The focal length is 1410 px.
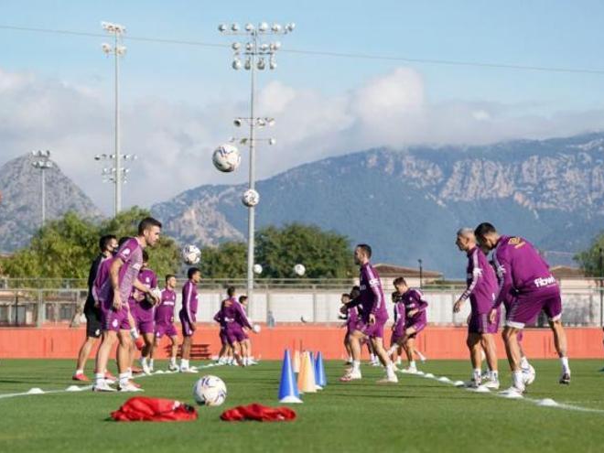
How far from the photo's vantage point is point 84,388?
721 inches

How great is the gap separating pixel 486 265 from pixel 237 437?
11338mm

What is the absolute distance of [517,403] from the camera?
14.4m

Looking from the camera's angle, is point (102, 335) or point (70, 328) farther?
point (70, 328)

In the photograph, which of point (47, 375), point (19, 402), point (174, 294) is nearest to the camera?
point (19, 402)

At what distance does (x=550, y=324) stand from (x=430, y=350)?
90.0 ft

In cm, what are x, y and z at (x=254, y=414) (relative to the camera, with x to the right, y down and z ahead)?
(-36, 142, 1065)

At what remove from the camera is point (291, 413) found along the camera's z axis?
431 inches

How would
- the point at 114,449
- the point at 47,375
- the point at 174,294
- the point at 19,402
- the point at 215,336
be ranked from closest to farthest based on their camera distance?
1. the point at 114,449
2. the point at 19,402
3. the point at 47,375
4. the point at 174,294
5. the point at 215,336

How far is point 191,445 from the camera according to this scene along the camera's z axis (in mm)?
8859

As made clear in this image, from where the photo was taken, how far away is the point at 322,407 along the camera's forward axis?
43.4ft

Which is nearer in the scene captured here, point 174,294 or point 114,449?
point 114,449

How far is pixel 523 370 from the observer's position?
18819 mm

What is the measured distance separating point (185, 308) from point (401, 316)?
19.6ft

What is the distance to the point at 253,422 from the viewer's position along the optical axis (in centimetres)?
1061

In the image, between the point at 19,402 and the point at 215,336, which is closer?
the point at 19,402

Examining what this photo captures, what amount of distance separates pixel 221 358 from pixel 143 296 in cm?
1345

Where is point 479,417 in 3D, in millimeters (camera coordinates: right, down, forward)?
(1448, 1564, 11558)

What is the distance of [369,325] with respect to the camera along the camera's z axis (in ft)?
70.7

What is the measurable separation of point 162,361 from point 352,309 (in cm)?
1124

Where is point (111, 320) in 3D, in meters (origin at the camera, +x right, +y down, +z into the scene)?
(-2.21, 1.09, 16.33)

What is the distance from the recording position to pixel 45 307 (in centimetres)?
5108

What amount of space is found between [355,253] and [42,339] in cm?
2663
